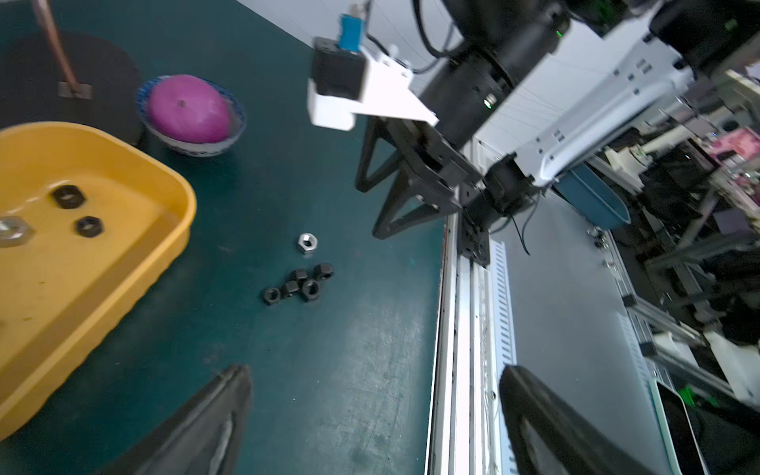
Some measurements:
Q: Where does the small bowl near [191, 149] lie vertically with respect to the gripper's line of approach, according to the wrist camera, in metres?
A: 0.026 meters up
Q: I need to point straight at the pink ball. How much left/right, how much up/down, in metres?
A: 0.209 meters to the left and 0.064 meters up
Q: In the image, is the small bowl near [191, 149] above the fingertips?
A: yes
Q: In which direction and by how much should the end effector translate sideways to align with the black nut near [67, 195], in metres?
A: 0.315 meters to the left
